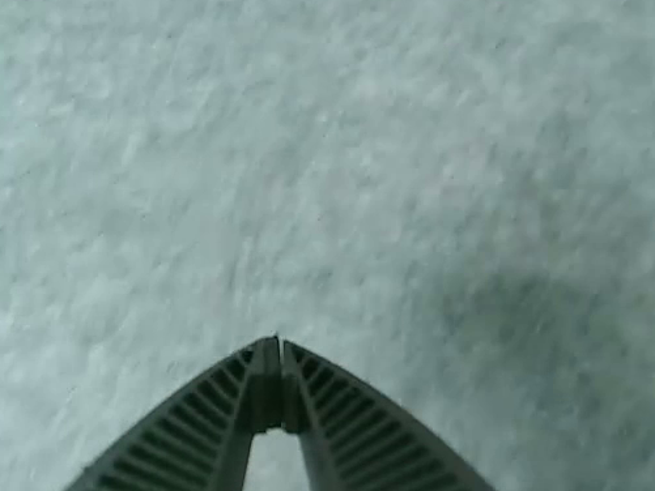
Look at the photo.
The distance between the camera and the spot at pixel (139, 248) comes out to 287 mm.
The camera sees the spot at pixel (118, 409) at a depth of 266 mm.
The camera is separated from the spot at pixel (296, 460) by 251 mm.
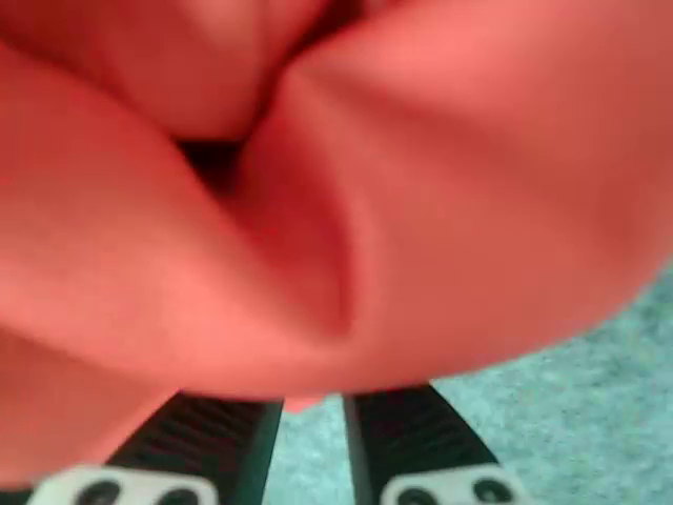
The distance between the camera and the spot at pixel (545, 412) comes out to 149 mm.
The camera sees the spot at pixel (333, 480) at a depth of 193 mm.
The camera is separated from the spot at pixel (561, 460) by 166 mm.
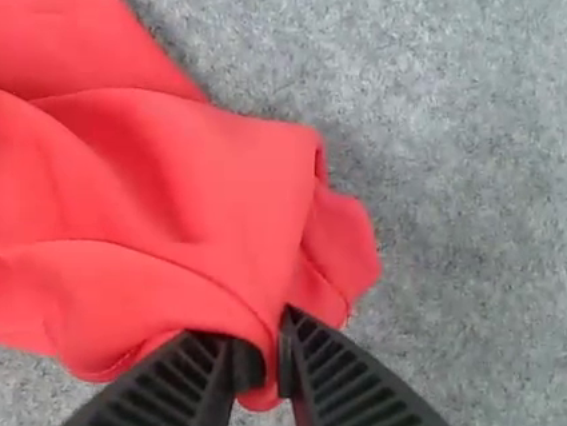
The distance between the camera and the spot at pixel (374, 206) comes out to 277 mm.
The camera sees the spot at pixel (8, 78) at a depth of 204 mm.
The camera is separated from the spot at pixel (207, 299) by 131 mm.
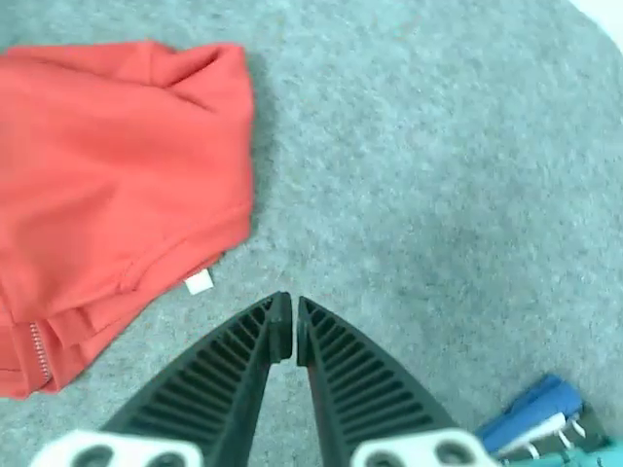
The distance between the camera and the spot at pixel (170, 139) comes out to 266 mm.
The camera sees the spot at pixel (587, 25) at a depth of 348 mm.
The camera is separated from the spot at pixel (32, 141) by 256 mm.
